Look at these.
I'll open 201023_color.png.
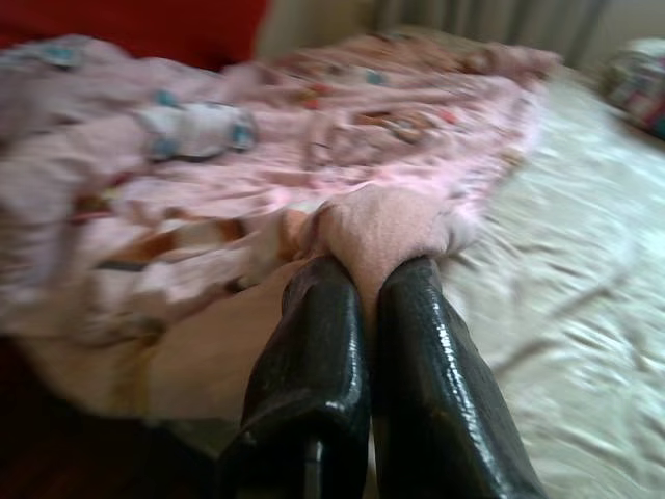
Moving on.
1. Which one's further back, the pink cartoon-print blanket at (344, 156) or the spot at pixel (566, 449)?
the pink cartoon-print blanket at (344, 156)
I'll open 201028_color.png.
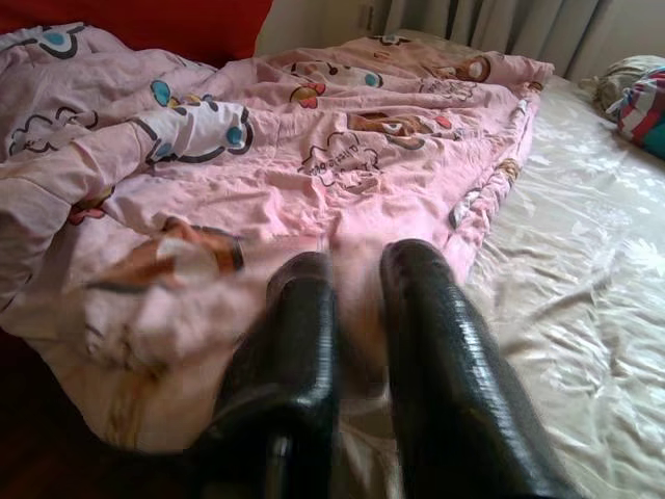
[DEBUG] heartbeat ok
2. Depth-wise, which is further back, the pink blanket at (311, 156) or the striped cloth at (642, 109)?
the striped cloth
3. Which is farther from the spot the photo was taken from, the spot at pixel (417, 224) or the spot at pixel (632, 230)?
the spot at pixel (632, 230)
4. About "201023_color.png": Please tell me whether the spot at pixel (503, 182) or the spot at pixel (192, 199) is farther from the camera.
the spot at pixel (503, 182)
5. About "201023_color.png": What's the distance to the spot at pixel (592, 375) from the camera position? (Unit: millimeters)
around 452 millimetres
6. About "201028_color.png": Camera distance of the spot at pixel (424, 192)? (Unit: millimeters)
around 689 millimetres
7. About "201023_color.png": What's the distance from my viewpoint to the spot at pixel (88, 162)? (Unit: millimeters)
around 473 millimetres
